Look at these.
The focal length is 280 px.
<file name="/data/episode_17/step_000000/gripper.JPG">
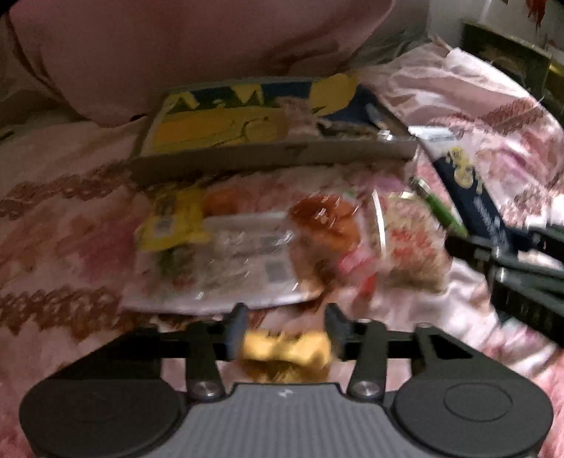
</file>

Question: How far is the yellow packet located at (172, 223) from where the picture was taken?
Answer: About 7.9 inches

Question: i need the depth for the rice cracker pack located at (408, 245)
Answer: About 8.9 inches

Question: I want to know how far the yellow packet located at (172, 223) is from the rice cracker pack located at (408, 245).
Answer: About 7.9 inches

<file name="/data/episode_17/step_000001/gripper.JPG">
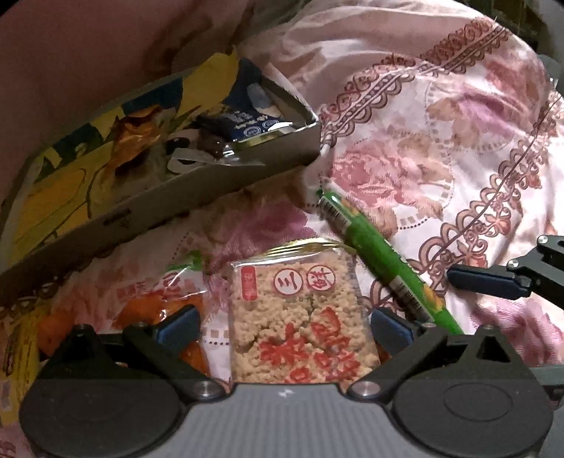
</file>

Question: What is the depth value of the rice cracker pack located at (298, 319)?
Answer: About 5.4 inches

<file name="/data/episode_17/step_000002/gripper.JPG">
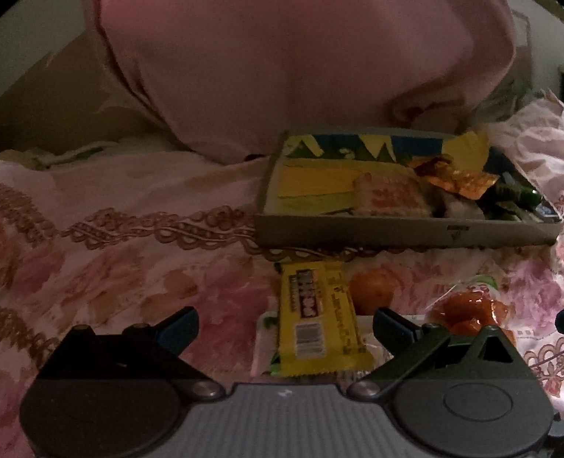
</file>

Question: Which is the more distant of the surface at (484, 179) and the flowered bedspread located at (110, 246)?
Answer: The flowered bedspread located at (110, 246)

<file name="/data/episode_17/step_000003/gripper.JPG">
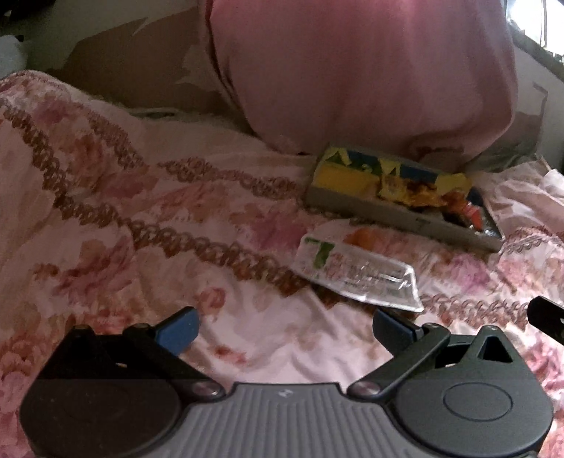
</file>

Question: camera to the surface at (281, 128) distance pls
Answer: About 25.1 inches

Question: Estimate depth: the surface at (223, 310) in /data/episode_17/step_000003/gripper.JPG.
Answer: About 9.5 inches

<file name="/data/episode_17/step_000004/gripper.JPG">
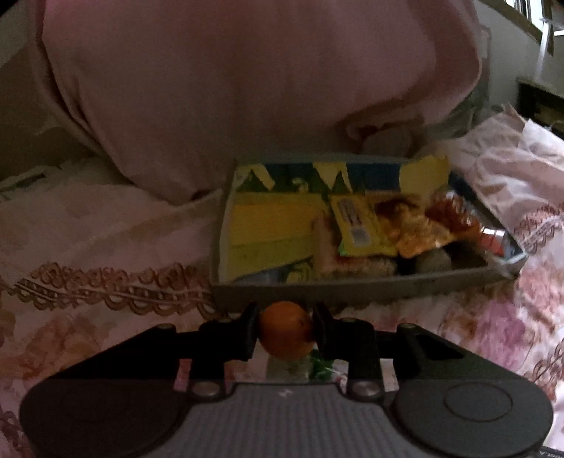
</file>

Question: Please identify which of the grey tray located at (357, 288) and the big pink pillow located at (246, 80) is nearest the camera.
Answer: The grey tray

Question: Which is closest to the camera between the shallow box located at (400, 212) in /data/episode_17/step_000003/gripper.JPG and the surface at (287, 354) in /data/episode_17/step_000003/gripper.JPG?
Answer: The surface at (287, 354) in /data/episode_17/step_000003/gripper.JPG

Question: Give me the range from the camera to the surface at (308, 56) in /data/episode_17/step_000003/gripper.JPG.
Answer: About 23.5 inches

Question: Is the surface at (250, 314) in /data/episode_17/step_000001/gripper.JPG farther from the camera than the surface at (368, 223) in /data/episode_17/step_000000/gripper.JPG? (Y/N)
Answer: N

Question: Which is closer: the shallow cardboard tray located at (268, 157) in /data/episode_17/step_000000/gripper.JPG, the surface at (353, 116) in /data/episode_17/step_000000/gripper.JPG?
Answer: The shallow cardboard tray located at (268, 157) in /data/episode_17/step_000000/gripper.JPG

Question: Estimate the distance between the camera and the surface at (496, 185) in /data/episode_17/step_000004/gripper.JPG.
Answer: About 13.7 inches

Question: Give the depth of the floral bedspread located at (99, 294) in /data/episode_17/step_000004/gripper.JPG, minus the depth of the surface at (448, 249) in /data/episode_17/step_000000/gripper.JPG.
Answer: 1.9 inches

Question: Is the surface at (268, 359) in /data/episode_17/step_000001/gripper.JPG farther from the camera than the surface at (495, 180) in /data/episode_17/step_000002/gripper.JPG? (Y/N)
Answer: N

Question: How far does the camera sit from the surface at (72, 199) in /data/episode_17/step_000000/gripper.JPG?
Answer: About 10.0 inches

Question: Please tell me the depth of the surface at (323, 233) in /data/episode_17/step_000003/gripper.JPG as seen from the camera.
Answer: About 14.7 inches

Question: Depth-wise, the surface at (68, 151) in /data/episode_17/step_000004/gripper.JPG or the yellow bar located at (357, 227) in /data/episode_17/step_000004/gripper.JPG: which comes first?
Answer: The yellow bar located at (357, 227) in /data/episode_17/step_000004/gripper.JPG

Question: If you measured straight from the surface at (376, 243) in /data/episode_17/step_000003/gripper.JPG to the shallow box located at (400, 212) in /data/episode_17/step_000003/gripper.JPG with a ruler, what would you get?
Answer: About 2.5 inches

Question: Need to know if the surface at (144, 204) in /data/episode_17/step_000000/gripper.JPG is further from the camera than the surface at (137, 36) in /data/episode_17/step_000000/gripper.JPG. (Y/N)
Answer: N

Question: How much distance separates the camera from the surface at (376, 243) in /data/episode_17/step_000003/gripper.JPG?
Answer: About 14.6 inches

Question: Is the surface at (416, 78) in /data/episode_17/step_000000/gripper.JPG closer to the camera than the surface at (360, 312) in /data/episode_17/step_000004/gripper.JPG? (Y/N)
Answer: N

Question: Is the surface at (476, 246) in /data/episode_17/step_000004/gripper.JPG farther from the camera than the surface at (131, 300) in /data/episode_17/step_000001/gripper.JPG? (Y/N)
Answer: Y

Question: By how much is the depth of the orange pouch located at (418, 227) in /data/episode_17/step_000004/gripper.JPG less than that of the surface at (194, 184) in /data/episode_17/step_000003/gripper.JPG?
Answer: 6.7 inches

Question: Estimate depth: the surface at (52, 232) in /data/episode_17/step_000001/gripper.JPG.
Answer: About 8.0 inches

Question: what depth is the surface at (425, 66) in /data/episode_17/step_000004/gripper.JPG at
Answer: About 16.3 inches

